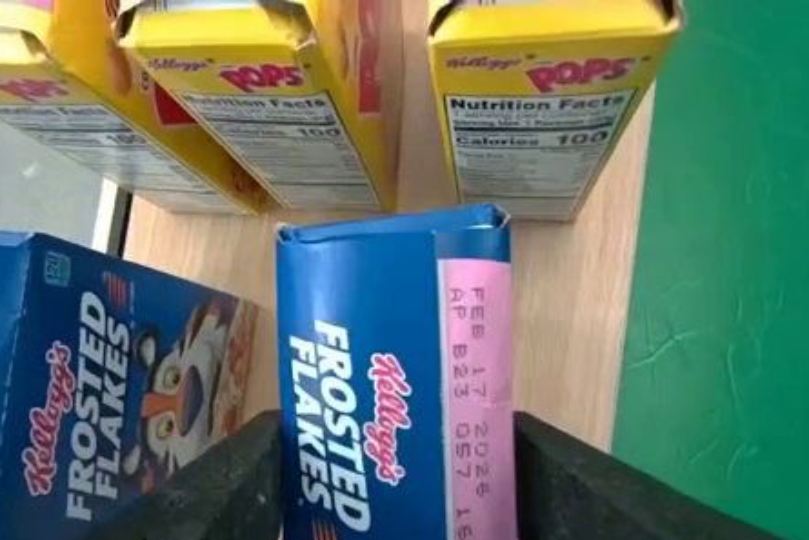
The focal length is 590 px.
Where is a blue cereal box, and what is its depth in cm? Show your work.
Position in the image: (391, 282)
Opposite edges: (285, 437), (510, 429)
Size in the image = √((510 − 285)² + (437 − 429)²) = 225 px
True size ≈ 3.6 cm
Depth = focal length × true size ÷ size in the image = 590 × 3.6 ÷ 225 = 9.4 cm
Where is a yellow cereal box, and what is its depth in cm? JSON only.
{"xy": [273, 66], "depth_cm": 11.4}
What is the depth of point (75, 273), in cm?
12.6
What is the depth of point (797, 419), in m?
0.227
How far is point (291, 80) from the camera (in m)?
0.119
